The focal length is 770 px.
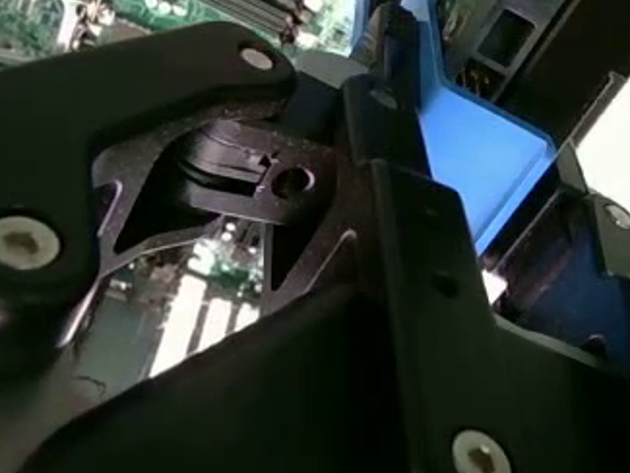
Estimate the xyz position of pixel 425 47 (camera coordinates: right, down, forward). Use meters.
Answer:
(0.021, -0.036, 0.141)

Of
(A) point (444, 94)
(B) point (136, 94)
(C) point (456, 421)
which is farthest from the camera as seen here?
(A) point (444, 94)

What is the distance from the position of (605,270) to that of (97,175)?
0.227 feet

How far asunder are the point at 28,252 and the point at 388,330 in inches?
1.32

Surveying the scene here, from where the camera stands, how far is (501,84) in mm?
137

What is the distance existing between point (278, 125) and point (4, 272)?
0.048m

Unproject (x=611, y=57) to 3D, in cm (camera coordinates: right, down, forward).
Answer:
(5.3, -3.2, 13.0)

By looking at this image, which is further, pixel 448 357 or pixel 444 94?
pixel 444 94

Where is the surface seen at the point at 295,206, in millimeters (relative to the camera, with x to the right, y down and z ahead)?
(-3, -5, 113)

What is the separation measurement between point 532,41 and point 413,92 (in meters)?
0.024

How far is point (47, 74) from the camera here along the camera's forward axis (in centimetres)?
8.9

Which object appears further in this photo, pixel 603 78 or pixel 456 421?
pixel 603 78

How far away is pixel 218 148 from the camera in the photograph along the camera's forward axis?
10.5cm

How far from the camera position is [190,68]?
101 mm

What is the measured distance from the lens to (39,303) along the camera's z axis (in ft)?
0.224

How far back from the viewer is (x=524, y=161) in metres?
0.131

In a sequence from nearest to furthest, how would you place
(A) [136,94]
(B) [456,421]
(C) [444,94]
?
(B) [456,421]
(A) [136,94]
(C) [444,94]

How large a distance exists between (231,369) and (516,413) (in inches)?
1.06

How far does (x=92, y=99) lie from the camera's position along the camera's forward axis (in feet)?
0.291

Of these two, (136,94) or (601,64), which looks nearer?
(136,94)

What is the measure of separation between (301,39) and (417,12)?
264 millimetres

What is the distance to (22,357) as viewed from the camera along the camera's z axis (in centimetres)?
7.2

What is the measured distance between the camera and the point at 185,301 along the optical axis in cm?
49.6
